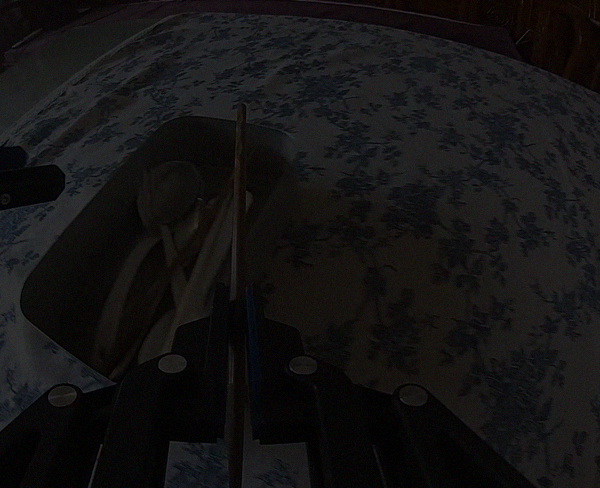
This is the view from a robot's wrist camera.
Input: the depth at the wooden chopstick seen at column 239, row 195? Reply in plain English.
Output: The camera is separated from the wooden chopstick seen at column 239, row 195 by 15.0 centimeters.
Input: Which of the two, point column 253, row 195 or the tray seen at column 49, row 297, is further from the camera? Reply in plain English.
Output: For point column 253, row 195 versus the tray seen at column 49, row 297, the deeper object is point column 253, row 195.
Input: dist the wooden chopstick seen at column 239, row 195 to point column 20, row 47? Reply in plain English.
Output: Measured in 3D, the distance from the wooden chopstick seen at column 239, row 195 to point column 20, row 47 is 163.7 centimeters.
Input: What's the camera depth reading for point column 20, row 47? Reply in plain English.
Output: The depth of point column 20, row 47 is 98.0 centimeters.
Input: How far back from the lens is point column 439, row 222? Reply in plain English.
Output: In camera coordinates, point column 439, row 222 has a depth of 27.5 centimeters.
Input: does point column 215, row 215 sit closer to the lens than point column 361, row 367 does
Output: No
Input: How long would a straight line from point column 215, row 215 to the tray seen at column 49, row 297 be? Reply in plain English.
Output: In the real scene, point column 215, row 215 and the tray seen at column 49, row 297 are separated by 13.3 centimeters, point to point.
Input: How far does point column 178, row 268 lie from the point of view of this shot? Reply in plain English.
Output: The estimated depth of point column 178, row 268 from the camera is 23.1 centimeters.
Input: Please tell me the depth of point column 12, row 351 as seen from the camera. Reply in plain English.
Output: Point column 12, row 351 has a depth from the camera of 19.1 centimeters.
